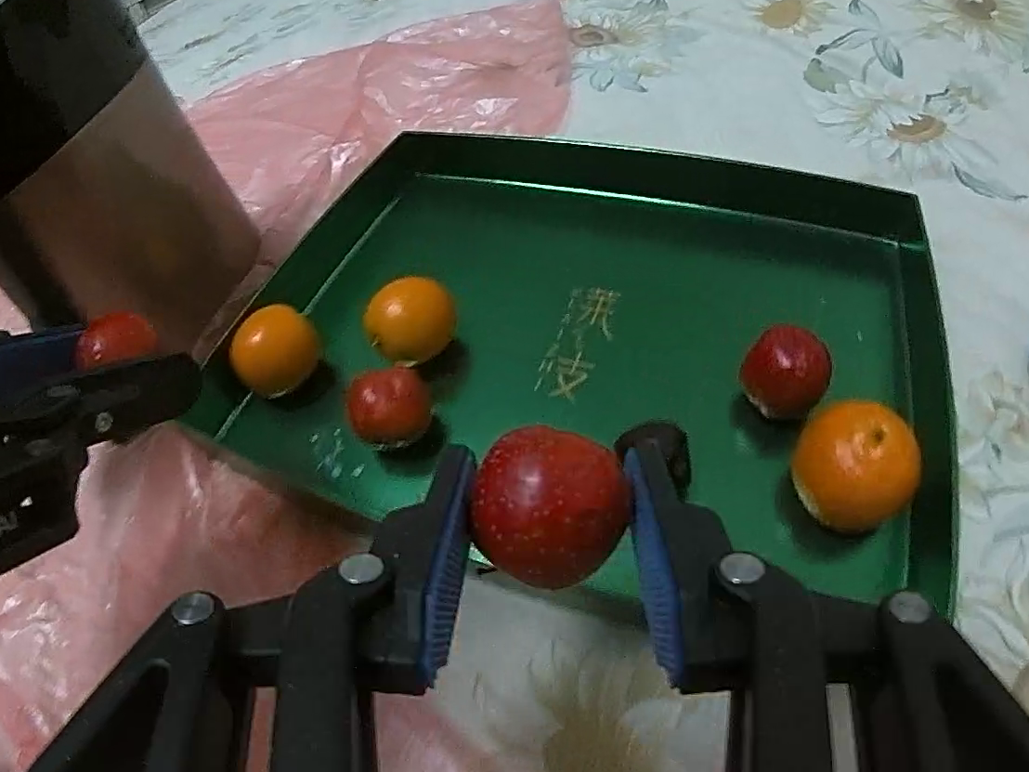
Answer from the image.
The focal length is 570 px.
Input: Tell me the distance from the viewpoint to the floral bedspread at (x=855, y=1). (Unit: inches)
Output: Around 16.1 in.
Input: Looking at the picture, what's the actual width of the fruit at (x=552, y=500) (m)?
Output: About 0.028 m.
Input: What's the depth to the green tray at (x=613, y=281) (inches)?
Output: About 10.5 in from the camera.
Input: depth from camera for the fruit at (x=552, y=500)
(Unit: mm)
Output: Depth: 92 mm.
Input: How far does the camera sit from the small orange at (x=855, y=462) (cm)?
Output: The camera is 15.5 cm from the small orange at (x=855, y=462).
